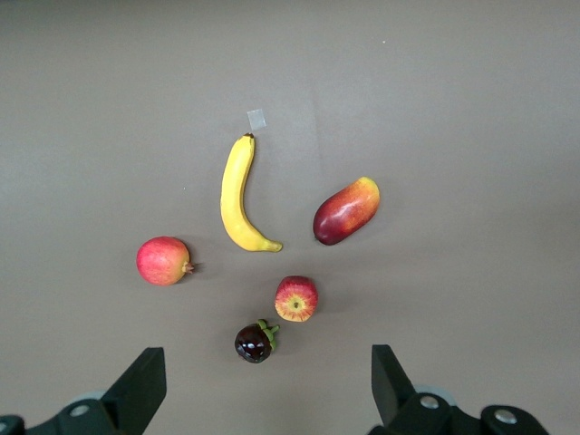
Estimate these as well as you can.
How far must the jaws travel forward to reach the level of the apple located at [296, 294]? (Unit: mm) 356
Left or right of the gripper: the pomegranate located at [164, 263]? left
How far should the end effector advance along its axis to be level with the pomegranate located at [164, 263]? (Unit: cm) 36.3
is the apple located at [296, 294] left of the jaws No
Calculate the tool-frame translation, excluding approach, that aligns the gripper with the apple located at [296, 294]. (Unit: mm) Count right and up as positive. [16, -79]
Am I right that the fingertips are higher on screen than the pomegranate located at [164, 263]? No
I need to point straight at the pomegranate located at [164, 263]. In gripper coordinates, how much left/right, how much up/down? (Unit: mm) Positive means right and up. [-184, -33]
